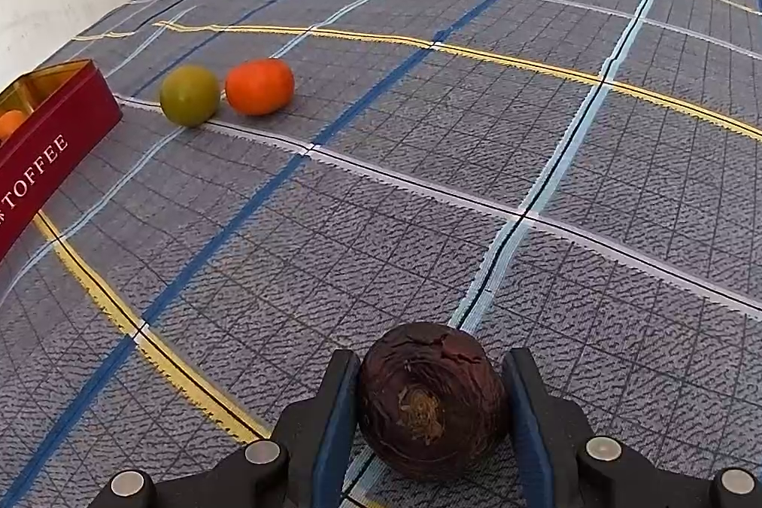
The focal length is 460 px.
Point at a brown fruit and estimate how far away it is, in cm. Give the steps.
Location: (431, 393)
Endpoints: (377, 340), (480, 459)
Apparent size = sqrt((480 - 377)^2 + (459 - 340)^2) = 157 px
Physical size ≈ 3.6 cm
Depth = focal length * physical size / apparent size = 460 * 3.6 / 157 = 10.5 cm
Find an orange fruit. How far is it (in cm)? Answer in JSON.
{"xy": [259, 88], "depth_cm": 21.4}
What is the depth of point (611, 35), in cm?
25.6
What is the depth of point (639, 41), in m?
0.249
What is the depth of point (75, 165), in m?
0.240
